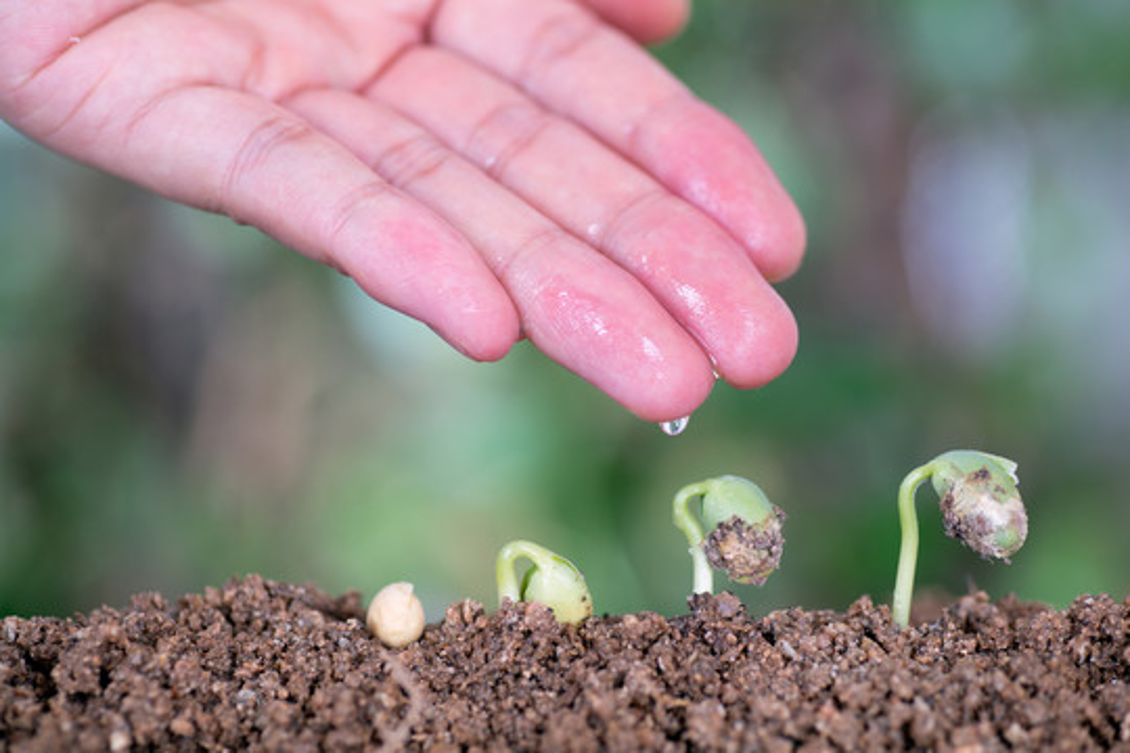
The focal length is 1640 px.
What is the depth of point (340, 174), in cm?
26.8
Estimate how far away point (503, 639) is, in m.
0.238
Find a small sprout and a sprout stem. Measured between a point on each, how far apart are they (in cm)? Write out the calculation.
Small sprout: pixel (961, 513), depth ≈ 23.6 cm
Sprout stem: pixel (907, 544), depth ≈ 24.6 cm
Difference across the image ≈ 0.8 cm
Depth difference = 24.6 − 23.6 = 1.0 cm
Straight-line distance = √(difference across the image² + depth difference²) = √(0.8² + 1.0²) = 1.3 cm
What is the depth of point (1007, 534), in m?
0.234
